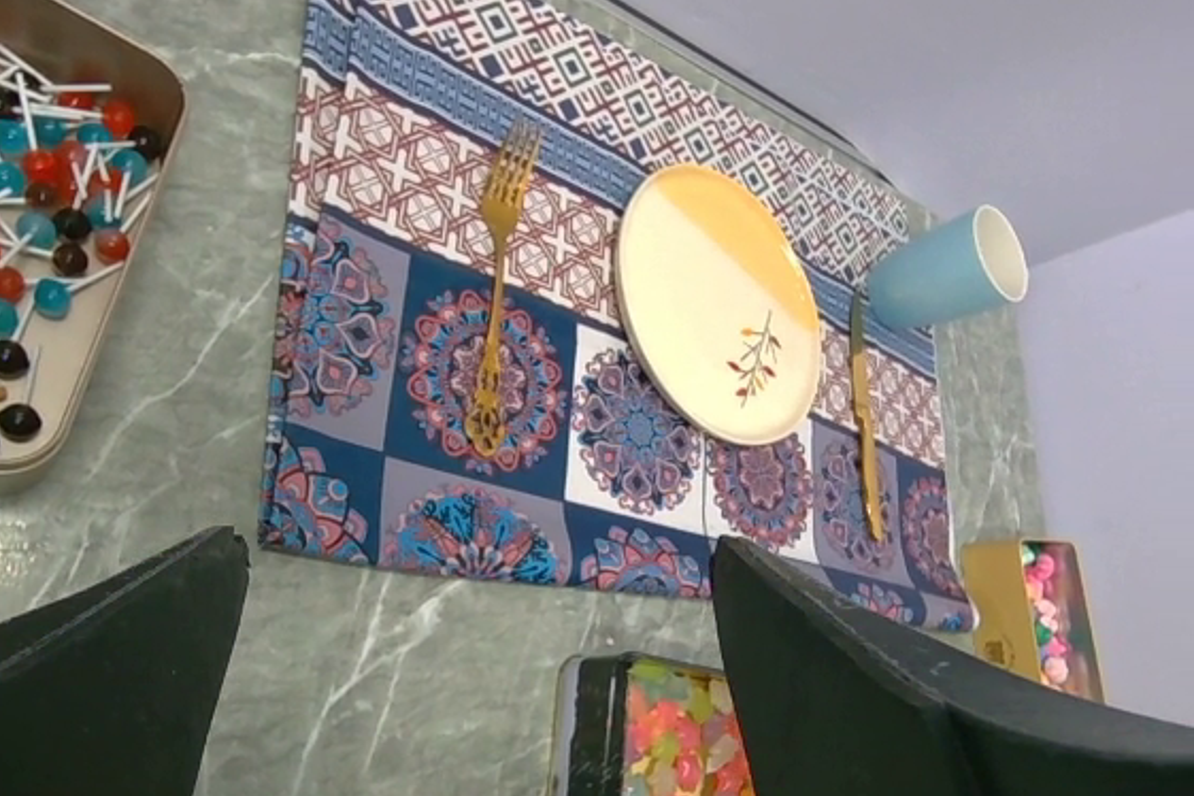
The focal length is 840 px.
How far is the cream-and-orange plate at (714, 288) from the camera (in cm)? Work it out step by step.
True span ≈ 20.6 cm
Opposite edges: (652, 175), (782, 436)
Span in pixels = √((782 - 652)² + (436 - 175)²) = 292 px
Depth = focal length · true span / span in pixels = 840 · 20.6 / 292 = 59.3 cm
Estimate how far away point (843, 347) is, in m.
0.687
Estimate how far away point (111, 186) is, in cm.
35.9
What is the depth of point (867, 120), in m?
0.745
